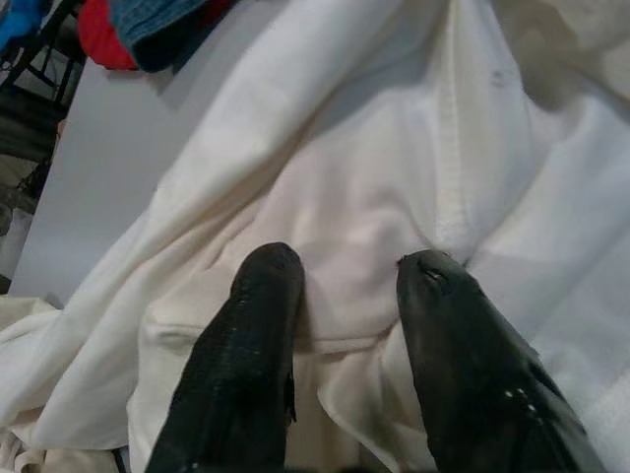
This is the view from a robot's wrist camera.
In the depth comparison of the surface at <153, 283> and the surface at <304, 336>, the closer one is the surface at <304, 336>.
Measured from the camera, the surface at <283, 26> is 4.3 in away.
Measured point to point, the surface at <231, 125> and the surface at <283, 26> are 1.2 in apart.
The estimated depth of the surface at <231, 125> from the camera is 4.6 in.
